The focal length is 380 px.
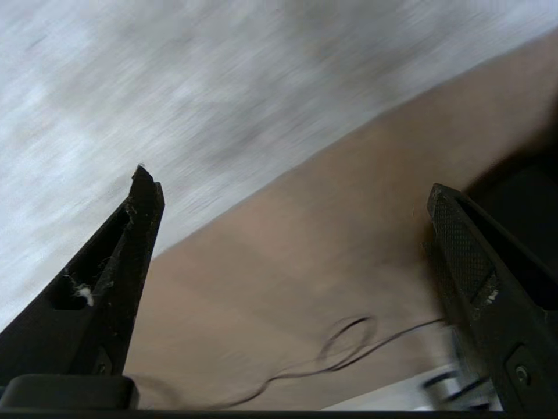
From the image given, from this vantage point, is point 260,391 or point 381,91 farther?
point 260,391

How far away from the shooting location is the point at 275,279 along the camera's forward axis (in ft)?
1.987

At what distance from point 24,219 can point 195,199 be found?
0.596 ft

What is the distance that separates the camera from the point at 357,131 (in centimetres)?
40.8

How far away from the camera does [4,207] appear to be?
37.2 centimetres

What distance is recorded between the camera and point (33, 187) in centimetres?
36.2

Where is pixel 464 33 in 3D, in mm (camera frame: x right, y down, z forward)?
(158, -150, 326)

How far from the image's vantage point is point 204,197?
1.397 feet

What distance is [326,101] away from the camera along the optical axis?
1.179 ft

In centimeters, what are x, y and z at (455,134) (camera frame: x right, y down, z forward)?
(20.4, -8.6, 44.3)

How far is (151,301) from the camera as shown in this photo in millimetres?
581

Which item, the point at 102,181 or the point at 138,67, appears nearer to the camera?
the point at 138,67

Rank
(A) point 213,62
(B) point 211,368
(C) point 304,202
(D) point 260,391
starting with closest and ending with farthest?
1. (A) point 213,62
2. (C) point 304,202
3. (B) point 211,368
4. (D) point 260,391

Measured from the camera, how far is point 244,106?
34.4 centimetres

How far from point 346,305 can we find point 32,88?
0.612 metres

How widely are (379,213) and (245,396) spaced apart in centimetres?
74.4

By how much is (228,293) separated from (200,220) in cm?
19.5

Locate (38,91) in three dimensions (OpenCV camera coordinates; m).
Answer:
(-0.192, -0.094, 0.293)

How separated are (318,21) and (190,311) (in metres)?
0.493

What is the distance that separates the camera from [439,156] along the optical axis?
466mm

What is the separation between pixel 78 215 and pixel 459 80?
425 mm

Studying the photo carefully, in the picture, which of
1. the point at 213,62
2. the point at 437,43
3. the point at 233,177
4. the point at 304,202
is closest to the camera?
the point at 213,62

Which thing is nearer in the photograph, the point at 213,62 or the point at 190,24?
the point at 190,24
